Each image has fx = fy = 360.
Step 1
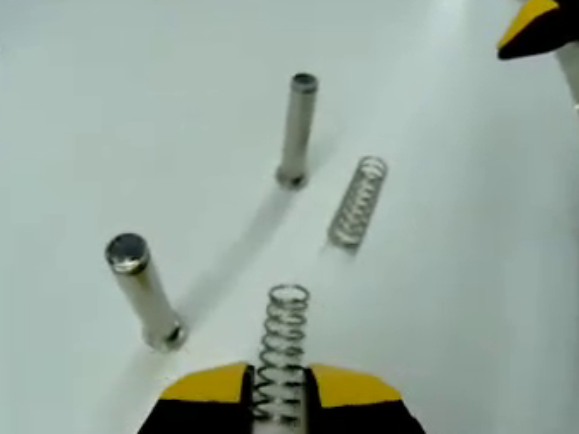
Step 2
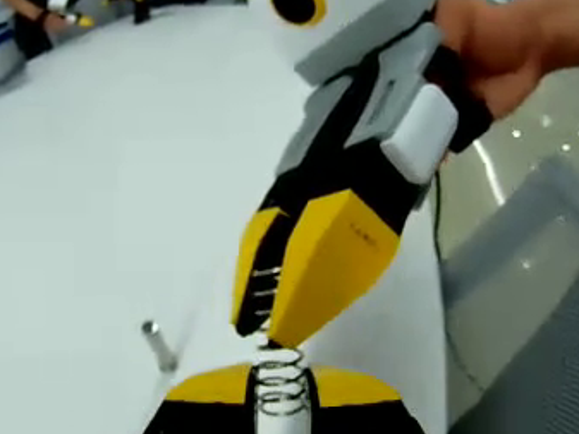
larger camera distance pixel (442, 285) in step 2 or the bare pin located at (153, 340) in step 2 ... pixel (442, 285) in step 2
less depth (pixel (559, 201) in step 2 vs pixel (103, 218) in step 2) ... pixel (559, 201) in step 2
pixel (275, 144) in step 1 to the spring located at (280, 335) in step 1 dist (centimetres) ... 10.8
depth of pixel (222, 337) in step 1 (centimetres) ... 13.1
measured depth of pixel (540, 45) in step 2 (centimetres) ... 16.2
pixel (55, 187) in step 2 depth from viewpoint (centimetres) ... 41.7
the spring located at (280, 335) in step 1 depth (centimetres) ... 13.4
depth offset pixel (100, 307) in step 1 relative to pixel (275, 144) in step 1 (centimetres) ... -7.0
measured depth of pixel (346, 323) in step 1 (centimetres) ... 14.0
